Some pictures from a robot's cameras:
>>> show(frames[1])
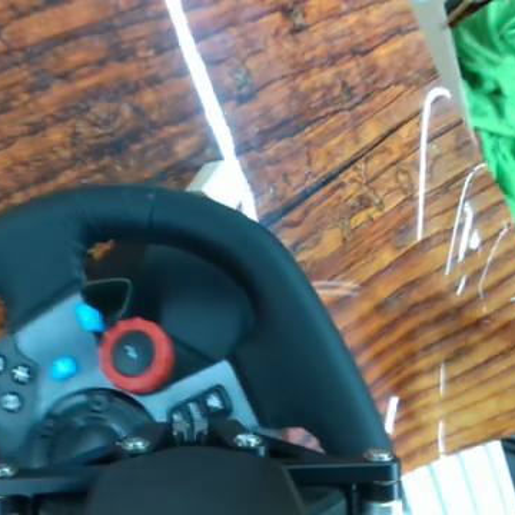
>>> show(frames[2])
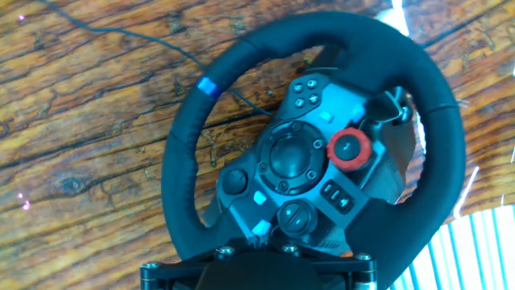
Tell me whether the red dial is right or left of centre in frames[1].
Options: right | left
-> left
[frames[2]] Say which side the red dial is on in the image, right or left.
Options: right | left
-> right
